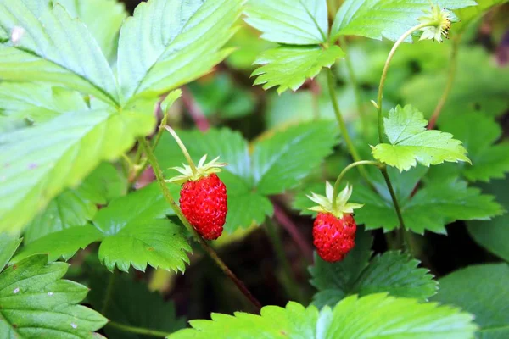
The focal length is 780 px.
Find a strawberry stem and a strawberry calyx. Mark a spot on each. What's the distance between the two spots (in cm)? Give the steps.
Strawberry stem: at (190, 227), depth ≈ 17.9 cm
Strawberry calyx: at (197, 170), depth ≈ 17.9 cm
Offset in the image plane ≈ 1.3 cm
Depth offset = 17.9 - 17.9 = 0.0 cm
Straight-line distance = √(offset in the image plane² + depth offset²) = √(1.3² + 0.0²) = 1.3 cm
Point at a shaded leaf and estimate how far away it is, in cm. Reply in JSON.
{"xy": [416, 141], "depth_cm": 17.7}
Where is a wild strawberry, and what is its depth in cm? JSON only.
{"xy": [204, 197], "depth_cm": 17.4}
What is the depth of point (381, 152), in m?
0.173
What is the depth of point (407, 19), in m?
0.188
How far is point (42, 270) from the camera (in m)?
0.181
